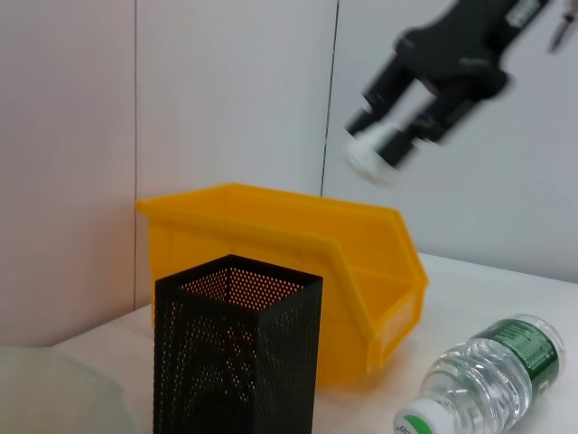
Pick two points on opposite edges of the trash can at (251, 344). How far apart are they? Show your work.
Real span ≈ 9.4 cm
Opposite edges: (154, 343), (317, 346)
Apparent span = √((317 - 154)² + (346 - 343)²) = 163 px
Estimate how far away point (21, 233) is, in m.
0.425
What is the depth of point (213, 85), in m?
0.592
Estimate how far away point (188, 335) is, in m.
0.296
